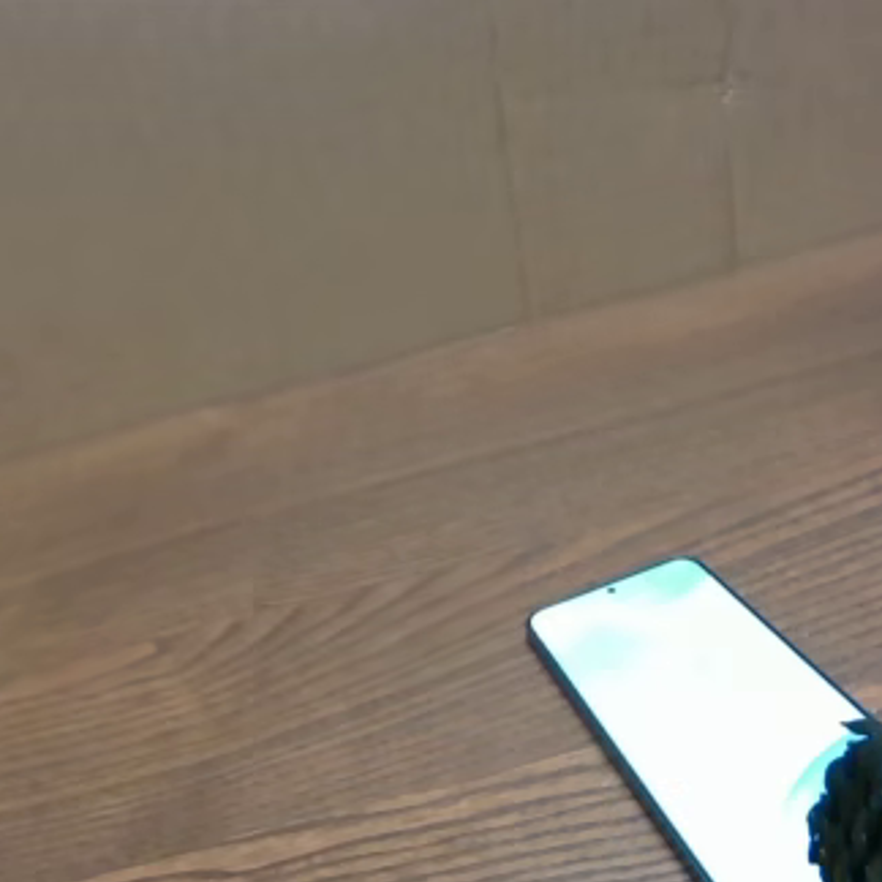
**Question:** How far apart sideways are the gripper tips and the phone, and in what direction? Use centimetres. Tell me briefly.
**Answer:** Best guess: 12.3cm right.

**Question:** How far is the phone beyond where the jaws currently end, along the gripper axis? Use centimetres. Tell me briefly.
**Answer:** Close to 16.1cm.

